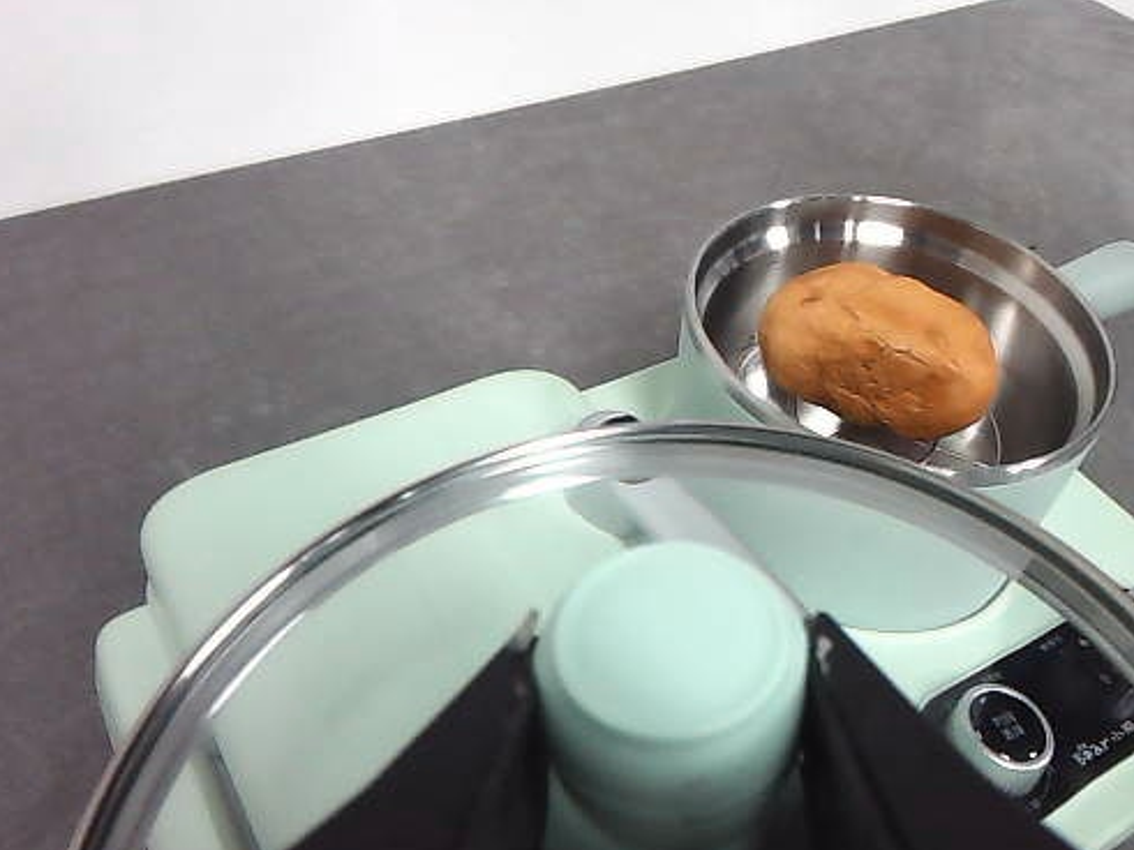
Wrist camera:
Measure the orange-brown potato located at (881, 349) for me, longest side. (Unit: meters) 0.092 meters or so.
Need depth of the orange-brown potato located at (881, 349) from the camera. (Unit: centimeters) Its depth is about 38.3 centimeters.
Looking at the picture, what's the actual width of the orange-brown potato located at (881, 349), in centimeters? Somewhere near 5.9 centimeters.
